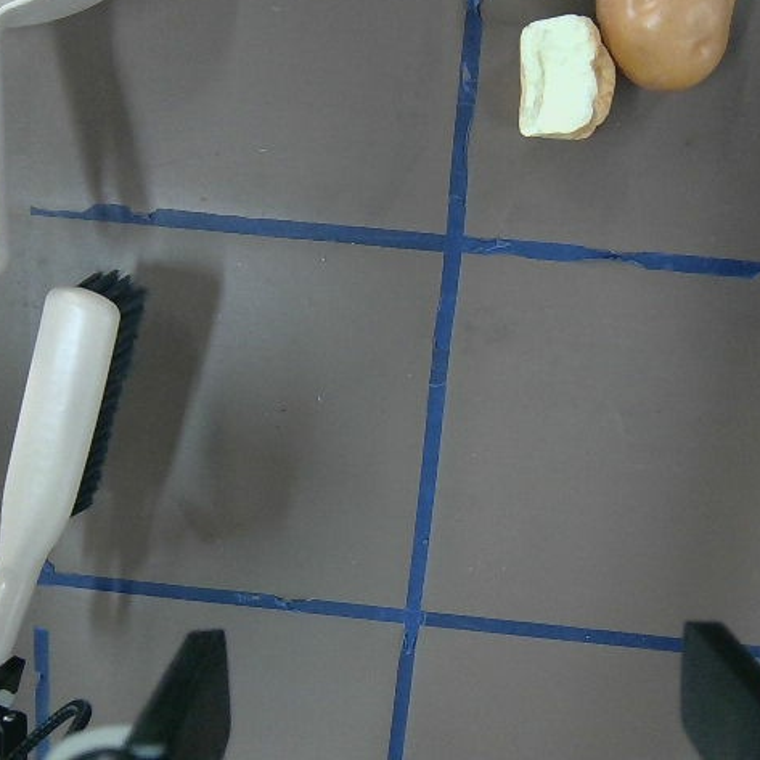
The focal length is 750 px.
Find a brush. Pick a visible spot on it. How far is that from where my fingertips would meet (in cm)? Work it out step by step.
Where the fingertips would meet: pixel (448, 643), depth ≈ 16.0 cm
Brush: pixel (89, 318), depth ≈ 39.9 cm
Ahead = object depth - fingertip depth = 39.9 - 16.0 = 23.9 cm
Right of the fingertips ≈ -17.5 cm
Down from the fingertips ≈ -8.7 cm
Straight-line distance = √(ahead² + right² + down²) = √(23.9² + (-17.5)² + (-8.7)²) = 30.9 cm
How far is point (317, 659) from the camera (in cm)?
49.1
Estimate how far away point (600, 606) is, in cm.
47.3
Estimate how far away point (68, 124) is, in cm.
42.8
